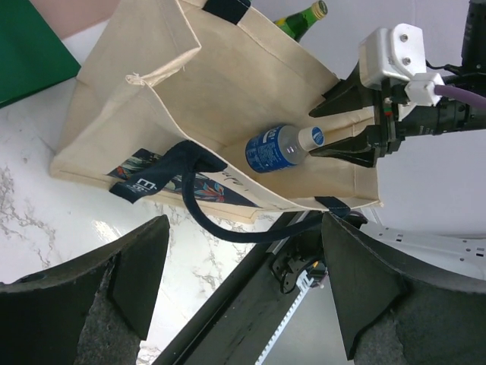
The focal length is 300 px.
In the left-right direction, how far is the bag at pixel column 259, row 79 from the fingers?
right: 1.7 cm

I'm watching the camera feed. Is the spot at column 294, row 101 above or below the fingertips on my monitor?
above

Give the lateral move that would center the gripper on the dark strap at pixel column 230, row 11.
left: 1.4 cm

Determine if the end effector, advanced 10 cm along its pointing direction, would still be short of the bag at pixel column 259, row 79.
yes

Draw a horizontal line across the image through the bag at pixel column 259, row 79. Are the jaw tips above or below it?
below

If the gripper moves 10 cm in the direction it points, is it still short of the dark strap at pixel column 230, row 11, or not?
yes

